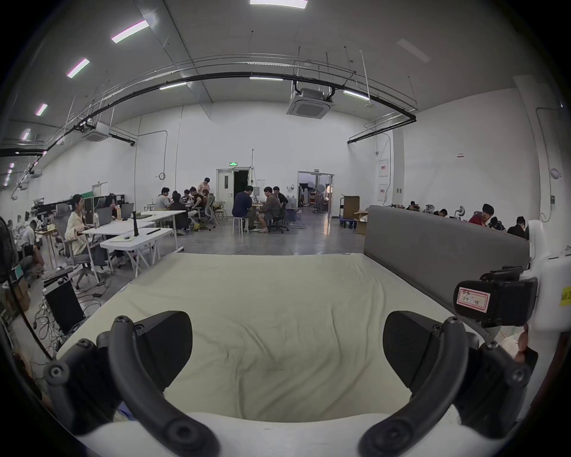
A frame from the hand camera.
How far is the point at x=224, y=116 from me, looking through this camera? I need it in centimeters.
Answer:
600.8 cm
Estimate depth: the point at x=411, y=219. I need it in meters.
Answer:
1.001 m
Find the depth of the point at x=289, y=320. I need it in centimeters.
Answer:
71.3 cm
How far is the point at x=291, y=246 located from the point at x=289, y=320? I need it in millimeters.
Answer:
2830 mm
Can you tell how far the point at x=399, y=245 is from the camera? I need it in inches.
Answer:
44.3 in
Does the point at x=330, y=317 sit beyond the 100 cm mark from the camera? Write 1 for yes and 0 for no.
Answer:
0
